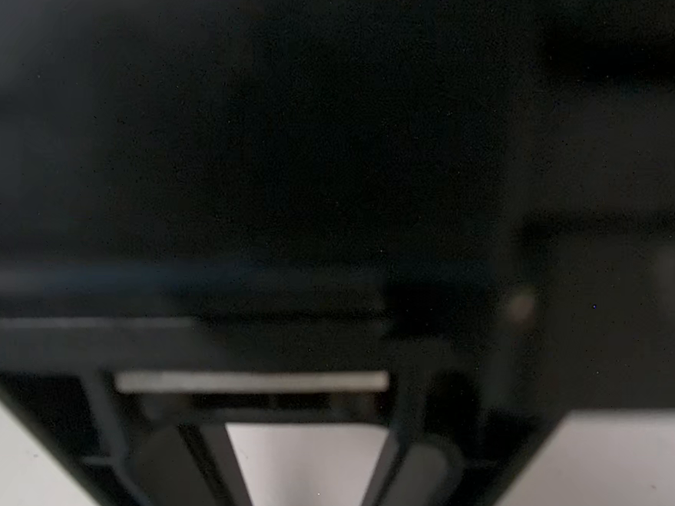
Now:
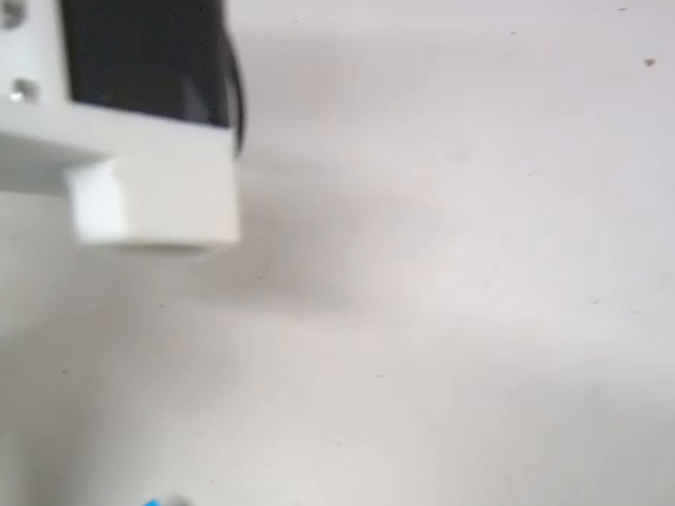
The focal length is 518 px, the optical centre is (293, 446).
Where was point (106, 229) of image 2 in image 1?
moved
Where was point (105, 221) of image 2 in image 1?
moved
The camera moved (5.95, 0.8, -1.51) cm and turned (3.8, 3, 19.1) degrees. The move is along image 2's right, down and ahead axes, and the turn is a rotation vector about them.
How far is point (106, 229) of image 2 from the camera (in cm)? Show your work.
In image 1: it moved, so can't triangulate
Depth ≈ 9.4 cm
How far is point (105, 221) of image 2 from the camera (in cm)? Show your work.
In image 1: it moved, so can't triangulate
Depth ≈ 9.3 cm
